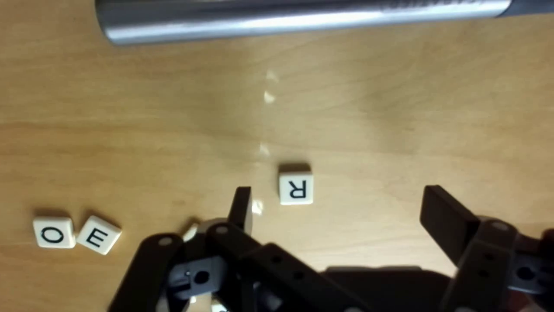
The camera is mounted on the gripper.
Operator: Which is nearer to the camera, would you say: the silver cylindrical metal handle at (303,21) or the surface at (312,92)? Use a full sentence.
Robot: Comparing how far the silver cylindrical metal handle at (303,21) and the surface at (312,92) are from the camera, the nearer is the silver cylindrical metal handle at (303,21).
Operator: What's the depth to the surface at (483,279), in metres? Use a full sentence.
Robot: The z-distance from the camera to the surface at (483,279) is 0.082 m.
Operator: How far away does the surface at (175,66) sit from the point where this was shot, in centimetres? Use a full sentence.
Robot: The surface at (175,66) is at a depth of 14.6 cm.
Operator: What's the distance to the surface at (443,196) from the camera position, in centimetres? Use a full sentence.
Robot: Measured from the camera, the surface at (443,196) is 14.1 cm away.
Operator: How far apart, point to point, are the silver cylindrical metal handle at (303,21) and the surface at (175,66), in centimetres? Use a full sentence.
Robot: The distance of the silver cylindrical metal handle at (303,21) from the surface at (175,66) is about 6.2 cm.
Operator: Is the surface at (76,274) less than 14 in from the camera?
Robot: Yes
